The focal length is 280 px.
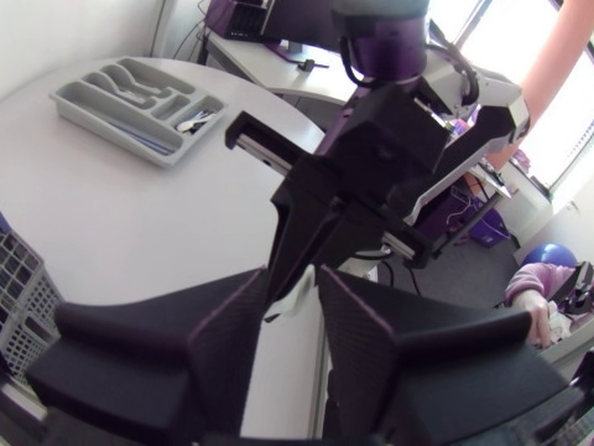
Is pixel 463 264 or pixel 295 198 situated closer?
pixel 295 198

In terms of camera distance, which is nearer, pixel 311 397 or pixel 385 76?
pixel 385 76

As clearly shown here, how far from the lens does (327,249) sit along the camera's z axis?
6.22 inches

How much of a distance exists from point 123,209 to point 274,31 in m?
1.044

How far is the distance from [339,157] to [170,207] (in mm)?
353

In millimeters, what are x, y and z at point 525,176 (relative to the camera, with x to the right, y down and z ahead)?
(2448, -439, 2241)

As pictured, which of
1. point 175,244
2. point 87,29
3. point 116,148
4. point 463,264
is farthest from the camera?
point 463,264

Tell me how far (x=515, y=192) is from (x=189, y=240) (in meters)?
3.266

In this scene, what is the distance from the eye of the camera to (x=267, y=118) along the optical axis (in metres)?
0.728

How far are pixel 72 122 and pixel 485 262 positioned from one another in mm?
2958

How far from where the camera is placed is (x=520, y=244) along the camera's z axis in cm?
282.2

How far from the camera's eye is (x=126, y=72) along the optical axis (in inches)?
21.02

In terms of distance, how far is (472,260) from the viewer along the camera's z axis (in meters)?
2.126

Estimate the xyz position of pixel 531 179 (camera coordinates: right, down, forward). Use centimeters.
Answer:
(259.8, -42.3, 227.4)

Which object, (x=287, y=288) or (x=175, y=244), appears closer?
(x=287, y=288)

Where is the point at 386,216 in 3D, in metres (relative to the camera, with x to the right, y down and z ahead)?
(0.056, -0.004, 0.169)

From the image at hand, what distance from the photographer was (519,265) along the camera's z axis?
8.414 feet

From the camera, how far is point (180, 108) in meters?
0.569

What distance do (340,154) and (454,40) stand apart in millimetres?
2560

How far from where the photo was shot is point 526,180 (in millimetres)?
2264

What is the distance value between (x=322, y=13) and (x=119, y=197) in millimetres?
1236

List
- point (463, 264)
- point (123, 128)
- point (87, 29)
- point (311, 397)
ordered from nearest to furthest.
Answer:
point (311, 397)
point (123, 128)
point (87, 29)
point (463, 264)

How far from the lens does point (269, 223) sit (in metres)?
0.492
